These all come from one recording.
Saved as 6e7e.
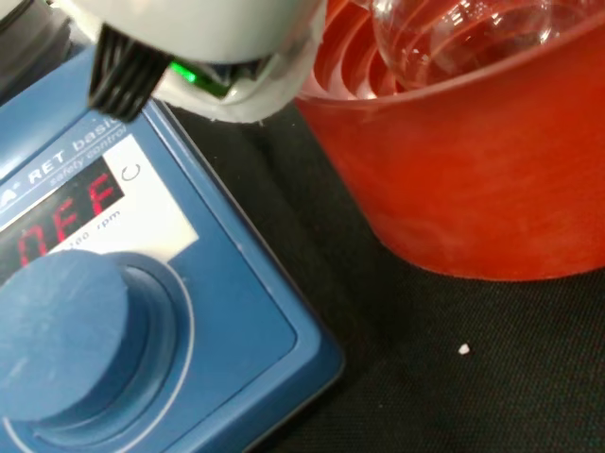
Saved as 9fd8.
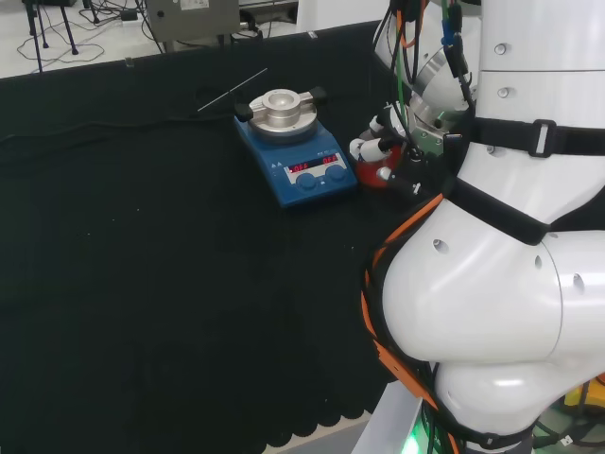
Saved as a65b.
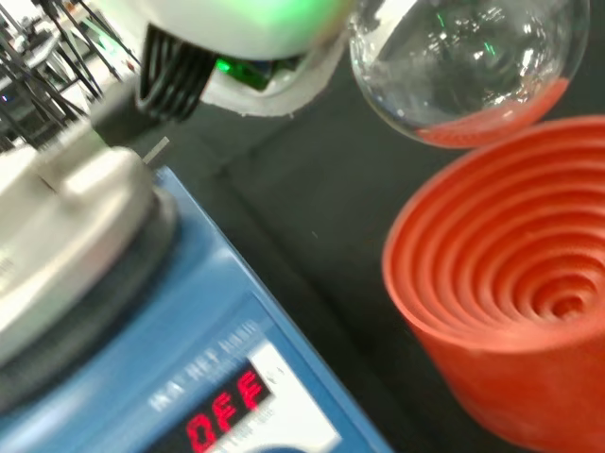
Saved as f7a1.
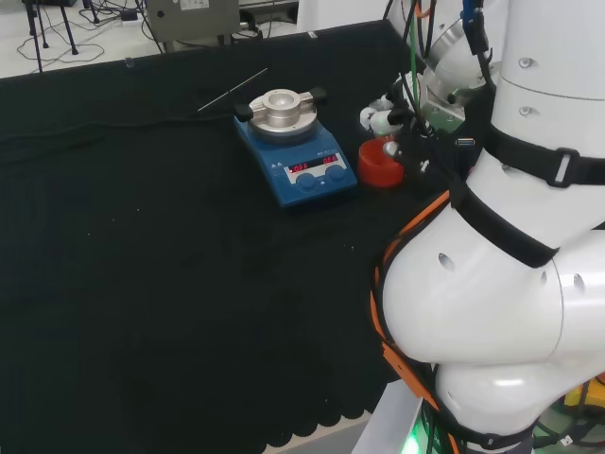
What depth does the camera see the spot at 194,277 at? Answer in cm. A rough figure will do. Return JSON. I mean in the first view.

{"estimate_cm": 11}

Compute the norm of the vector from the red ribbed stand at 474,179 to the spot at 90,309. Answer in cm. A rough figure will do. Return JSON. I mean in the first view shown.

{"estimate_cm": 7}

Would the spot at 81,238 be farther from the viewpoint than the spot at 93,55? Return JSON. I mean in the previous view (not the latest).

{"estimate": false}

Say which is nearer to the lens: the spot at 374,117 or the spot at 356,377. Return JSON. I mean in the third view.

{"estimate": "spot at 356,377"}

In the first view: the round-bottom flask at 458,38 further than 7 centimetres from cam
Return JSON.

{"estimate": true}

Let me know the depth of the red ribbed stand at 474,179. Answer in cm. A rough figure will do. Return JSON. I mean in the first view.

{"estimate_cm": 10}

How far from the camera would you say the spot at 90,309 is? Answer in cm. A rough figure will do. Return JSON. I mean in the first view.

{"estimate_cm": 10}

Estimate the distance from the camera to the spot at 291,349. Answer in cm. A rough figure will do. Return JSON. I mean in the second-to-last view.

{"estimate_cm": 18}

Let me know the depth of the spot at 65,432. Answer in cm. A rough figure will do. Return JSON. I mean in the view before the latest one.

{"estimate_cm": 19}

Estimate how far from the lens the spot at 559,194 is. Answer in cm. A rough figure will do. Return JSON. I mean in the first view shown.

{"estimate_cm": 10}

